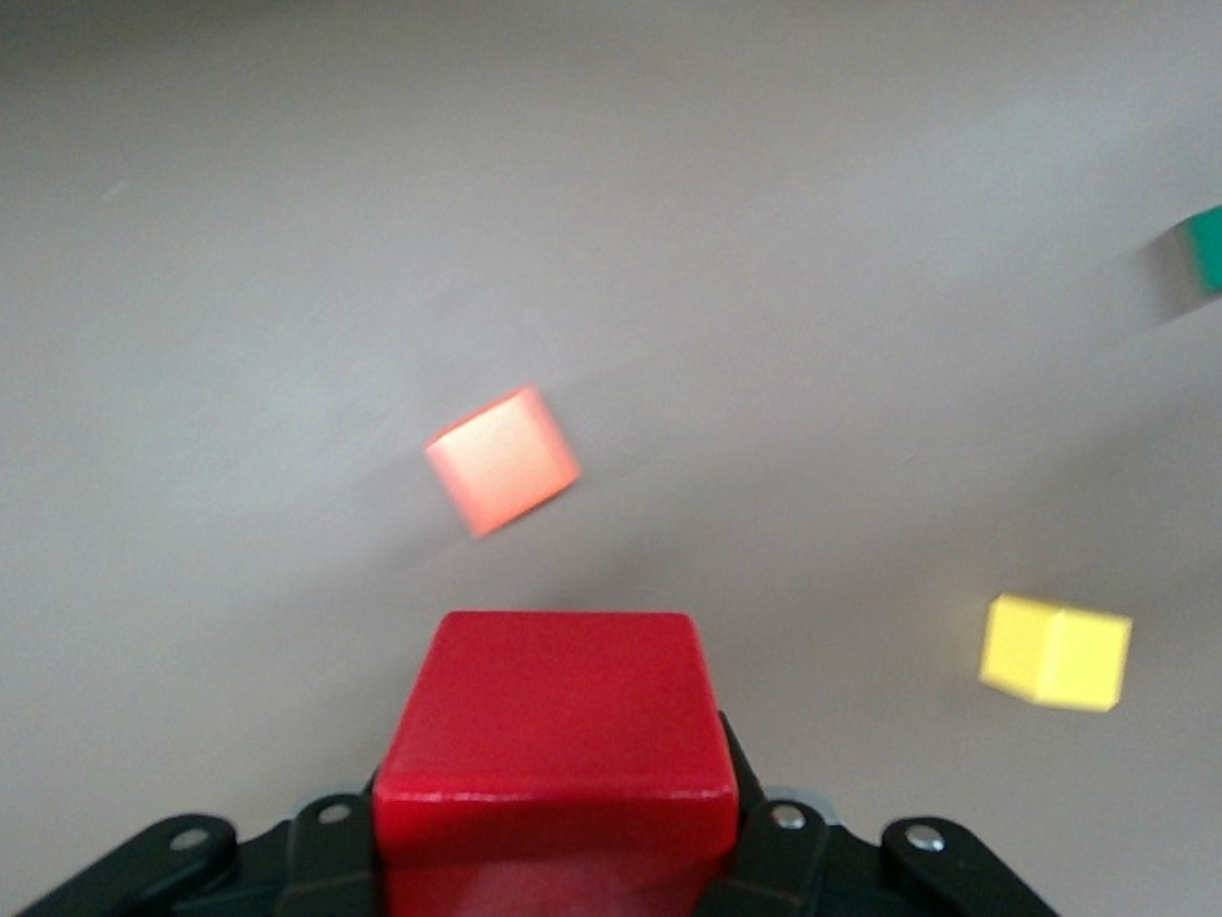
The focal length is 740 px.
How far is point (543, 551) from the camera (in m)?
0.388
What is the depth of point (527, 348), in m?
0.386
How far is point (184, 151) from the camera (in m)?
0.352
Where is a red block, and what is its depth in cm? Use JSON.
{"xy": [558, 774], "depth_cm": 10.0}
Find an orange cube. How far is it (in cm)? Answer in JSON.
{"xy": [503, 459], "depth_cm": 34.2}
